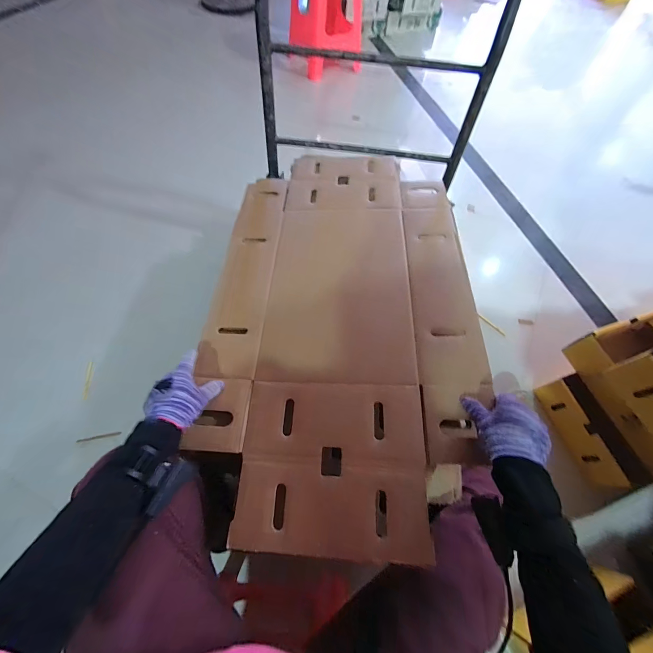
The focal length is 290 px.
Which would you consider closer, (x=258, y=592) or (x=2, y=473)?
(x=258, y=592)

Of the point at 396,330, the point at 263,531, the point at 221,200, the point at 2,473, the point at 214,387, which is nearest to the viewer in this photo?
the point at 263,531

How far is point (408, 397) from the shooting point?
48.4 cm

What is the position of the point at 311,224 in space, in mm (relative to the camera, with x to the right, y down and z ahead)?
(-35, -237, 685)

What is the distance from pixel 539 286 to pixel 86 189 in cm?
213.6

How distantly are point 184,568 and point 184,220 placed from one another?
1690 mm

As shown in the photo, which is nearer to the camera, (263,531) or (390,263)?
(263,531)

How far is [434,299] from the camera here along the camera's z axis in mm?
560

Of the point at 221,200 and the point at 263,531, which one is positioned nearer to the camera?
the point at 263,531

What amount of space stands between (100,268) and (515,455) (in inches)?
70.65

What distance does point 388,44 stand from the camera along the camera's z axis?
202.9 cm

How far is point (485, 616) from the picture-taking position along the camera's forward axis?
0.46m

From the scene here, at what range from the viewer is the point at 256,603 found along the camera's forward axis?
0.62 m

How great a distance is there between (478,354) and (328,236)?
0.39m

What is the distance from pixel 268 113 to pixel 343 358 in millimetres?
714

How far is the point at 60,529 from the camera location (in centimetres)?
31.0

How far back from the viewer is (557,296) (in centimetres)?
114.1

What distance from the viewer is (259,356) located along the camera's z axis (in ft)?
1.76

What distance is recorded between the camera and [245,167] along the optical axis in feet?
5.89

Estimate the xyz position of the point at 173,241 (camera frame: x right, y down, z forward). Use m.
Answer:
(-0.855, -0.473, 1.642)

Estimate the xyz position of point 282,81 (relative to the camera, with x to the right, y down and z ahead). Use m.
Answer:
(-0.265, -1.472, 1.767)

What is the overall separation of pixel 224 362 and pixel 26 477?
1.24 m

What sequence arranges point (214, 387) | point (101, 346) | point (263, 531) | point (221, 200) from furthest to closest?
point (221, 200) → point (101, 346) → point (214, 387) → point (263, 531)
